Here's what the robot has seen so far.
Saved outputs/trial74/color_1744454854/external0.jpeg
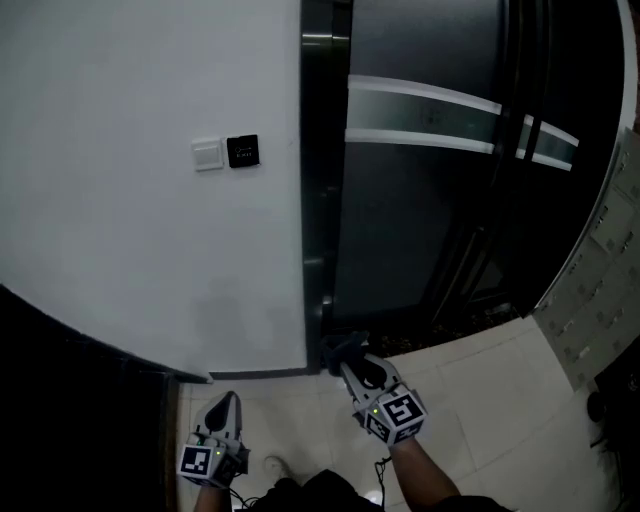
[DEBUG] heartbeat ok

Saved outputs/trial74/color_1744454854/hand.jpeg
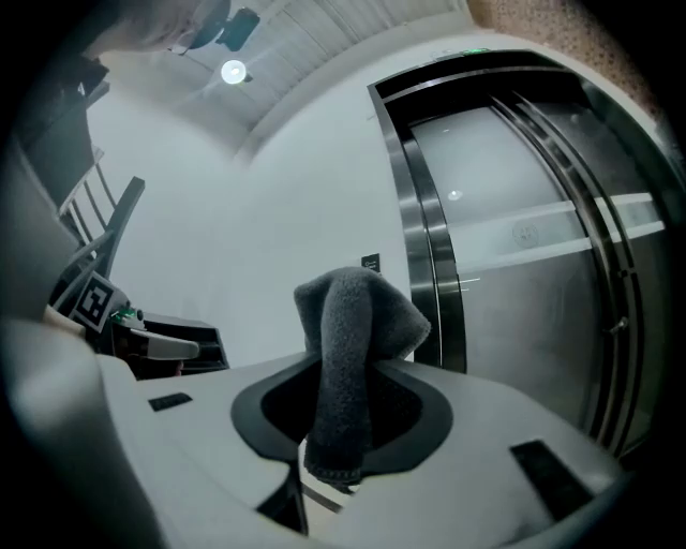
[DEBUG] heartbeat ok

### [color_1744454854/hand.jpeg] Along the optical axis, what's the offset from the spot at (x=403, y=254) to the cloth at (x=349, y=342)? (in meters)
-0.505m

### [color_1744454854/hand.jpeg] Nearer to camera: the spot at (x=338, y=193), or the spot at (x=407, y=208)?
The spot at (x=407, y=208)

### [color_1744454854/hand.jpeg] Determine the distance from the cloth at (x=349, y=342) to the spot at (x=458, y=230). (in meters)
0.769m

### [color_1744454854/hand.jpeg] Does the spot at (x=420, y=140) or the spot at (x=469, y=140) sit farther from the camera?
The spot at (x=420, y=140)

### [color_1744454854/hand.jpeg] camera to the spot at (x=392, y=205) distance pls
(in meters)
0.657m

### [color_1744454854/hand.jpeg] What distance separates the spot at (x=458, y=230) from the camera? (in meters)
0.623m

